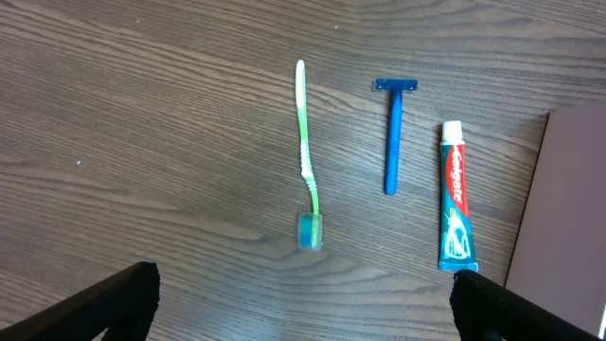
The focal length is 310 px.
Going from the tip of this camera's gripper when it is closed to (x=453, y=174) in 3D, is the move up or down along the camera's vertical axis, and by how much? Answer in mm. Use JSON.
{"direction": "up", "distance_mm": 30}

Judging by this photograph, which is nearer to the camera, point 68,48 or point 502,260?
point 502,260

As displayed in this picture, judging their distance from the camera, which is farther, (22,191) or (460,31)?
(22,191)

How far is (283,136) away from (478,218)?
21.2 centimetres

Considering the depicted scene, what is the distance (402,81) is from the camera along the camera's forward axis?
29.9 centimetres

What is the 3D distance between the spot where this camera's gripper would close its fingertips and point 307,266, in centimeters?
22.8

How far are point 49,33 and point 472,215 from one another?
1.586 ft

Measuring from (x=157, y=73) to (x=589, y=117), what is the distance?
401 mm

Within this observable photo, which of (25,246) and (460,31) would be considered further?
(25,246)

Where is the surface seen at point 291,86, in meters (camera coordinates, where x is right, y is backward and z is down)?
(-0.013, -0.315, -0.086)

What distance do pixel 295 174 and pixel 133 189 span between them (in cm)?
17.2

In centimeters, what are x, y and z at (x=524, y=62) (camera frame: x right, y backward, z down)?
(22.0, -30.4, -10.8)

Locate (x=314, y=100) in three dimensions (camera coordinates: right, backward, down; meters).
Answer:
(0.011, -0.314, -0.072)

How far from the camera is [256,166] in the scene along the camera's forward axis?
316 millimetres

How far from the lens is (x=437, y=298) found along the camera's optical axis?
0.31 m

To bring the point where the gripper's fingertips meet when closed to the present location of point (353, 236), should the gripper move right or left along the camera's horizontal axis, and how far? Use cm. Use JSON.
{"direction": "right", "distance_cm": 5.1}

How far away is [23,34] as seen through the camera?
32.9cm

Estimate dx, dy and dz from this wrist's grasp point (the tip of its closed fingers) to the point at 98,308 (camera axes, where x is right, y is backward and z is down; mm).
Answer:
(-46, 26, -3)

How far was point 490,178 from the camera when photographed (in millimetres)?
305

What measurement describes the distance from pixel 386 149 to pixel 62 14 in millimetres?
374

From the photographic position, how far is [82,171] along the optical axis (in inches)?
12.81

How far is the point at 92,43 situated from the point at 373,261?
375 millimetres

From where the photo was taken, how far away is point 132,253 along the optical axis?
323 mm

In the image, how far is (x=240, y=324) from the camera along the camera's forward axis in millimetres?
317

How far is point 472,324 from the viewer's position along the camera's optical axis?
83 millimetres
